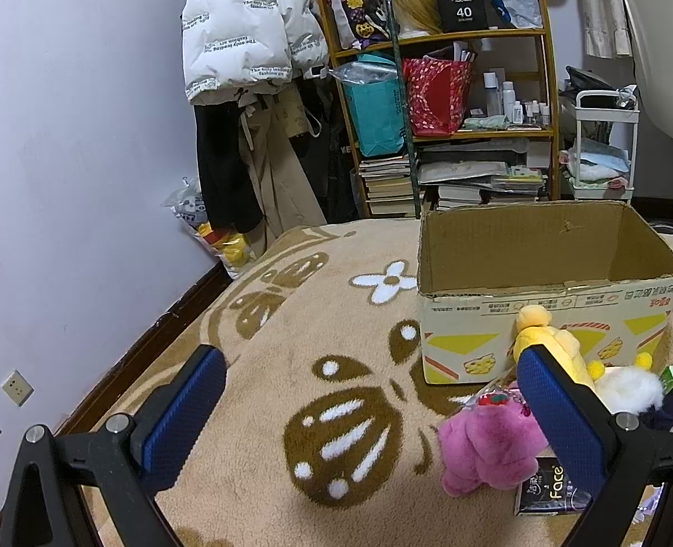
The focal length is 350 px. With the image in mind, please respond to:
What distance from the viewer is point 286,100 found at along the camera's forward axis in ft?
3.51

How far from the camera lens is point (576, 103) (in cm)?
65.3

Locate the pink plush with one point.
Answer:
(481, 449)

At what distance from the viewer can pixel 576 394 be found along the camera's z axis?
69 millimetres

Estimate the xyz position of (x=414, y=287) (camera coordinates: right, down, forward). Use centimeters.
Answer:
(9.8, 1.8, 43.3)

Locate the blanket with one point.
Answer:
(276, 364)

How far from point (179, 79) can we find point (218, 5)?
500 mm

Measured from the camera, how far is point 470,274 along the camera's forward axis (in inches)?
15.32

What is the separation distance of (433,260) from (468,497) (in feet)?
0.85

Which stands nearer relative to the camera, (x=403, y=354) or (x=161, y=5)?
(x=403, y=354)

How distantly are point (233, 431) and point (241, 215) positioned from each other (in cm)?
93.4

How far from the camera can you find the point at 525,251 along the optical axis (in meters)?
0.35

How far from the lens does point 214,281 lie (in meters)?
1.37

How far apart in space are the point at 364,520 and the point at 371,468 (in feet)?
0.16

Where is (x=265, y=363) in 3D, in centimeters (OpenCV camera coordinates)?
(-8.3, 10.4, 38.5)

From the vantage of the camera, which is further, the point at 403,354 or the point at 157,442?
the point at 403,354

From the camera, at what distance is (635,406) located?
5.75 inches

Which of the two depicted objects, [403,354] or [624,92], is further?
[624,92]

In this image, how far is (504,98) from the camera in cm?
93.7
